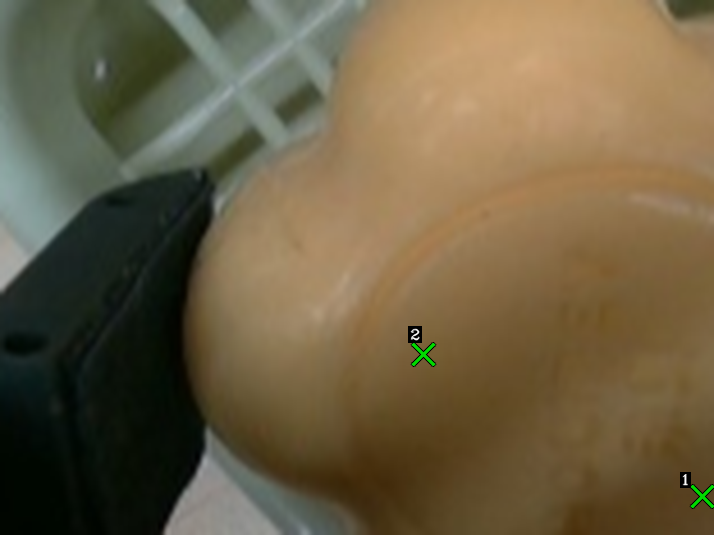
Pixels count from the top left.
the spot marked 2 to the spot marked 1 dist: 2.6 cm
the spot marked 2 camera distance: 7.5 cm
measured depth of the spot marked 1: 7.7 cm
